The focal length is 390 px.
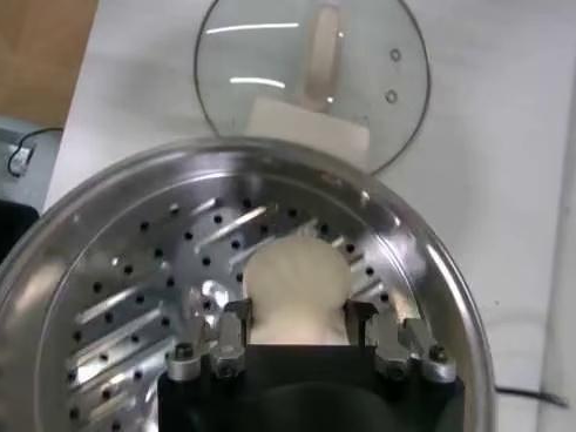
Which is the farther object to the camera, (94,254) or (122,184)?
(94,254)

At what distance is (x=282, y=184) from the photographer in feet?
0.911

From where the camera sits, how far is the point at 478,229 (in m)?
0.460

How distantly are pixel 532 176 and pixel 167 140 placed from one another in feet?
1.442

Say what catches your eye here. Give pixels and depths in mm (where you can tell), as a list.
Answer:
- bun [296,275]
- perforated steel tray [136,318]: 272 mm

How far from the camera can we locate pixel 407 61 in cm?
46.8

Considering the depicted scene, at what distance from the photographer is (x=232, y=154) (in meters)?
0.223

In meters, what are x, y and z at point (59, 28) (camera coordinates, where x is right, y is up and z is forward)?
(-0.695, 0.568, 1.144)

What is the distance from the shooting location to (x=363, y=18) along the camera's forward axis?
46.8 cm

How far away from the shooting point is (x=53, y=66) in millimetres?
1131

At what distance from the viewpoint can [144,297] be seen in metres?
0.274

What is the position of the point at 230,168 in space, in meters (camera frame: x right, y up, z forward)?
(-0.038, 0.032, 0.255)

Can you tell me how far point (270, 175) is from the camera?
26.4 centimetres

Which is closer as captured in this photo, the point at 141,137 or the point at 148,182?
the point at 148,182

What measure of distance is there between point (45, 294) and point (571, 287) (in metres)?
0.545

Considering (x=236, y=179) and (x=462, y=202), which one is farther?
(x=462, y=202)

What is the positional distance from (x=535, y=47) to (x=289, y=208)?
1.403ft

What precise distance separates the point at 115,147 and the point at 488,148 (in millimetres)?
444
